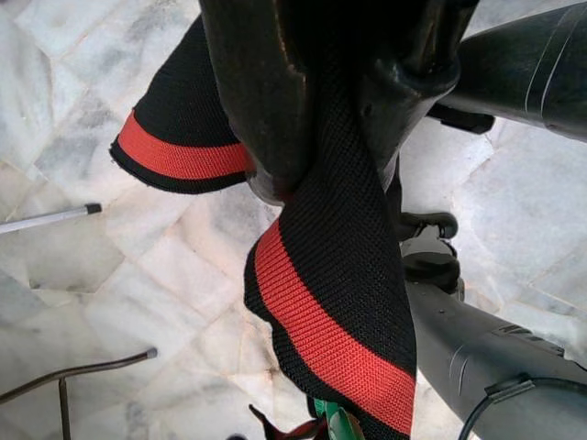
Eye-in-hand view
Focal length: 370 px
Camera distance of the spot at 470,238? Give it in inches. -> 31.4 inches.
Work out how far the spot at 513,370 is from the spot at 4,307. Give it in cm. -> 128.4 centimetres.
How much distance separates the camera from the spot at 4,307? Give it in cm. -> 105.0 centimetres.
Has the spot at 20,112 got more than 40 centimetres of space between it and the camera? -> Yes.
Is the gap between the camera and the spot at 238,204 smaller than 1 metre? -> Yes.
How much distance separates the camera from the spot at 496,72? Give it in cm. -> 31.0 centimetres.
